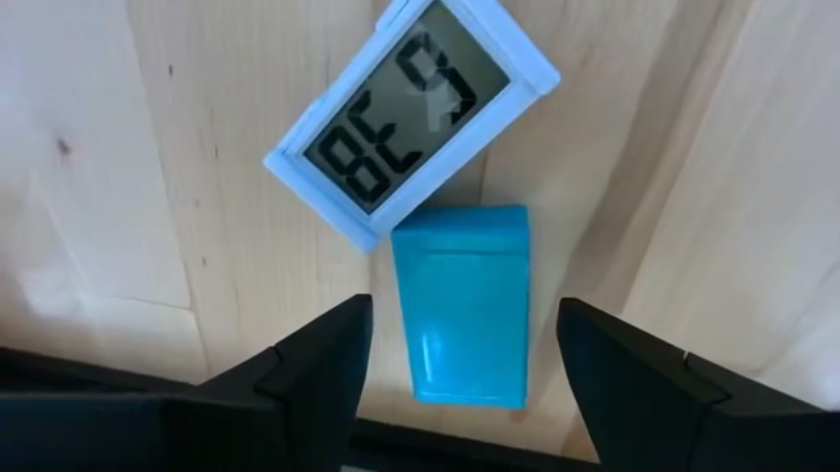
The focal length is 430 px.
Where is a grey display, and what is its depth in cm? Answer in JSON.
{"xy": [410, 114], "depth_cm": 9.1}
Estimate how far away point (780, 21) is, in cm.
8.5
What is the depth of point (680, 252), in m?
0.11
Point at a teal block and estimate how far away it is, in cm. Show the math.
Position in the image: (467, 304)
Edge pixels: (400, 307), (529, 307)
Span in pixels = 529 - 400 = 129 px
Real span ≈ 3.2 cm
Distance from the camera = focal length * real span / span in pixels = 430 * 3.2 / 129 = 10.7 cm
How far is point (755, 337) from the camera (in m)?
0.12
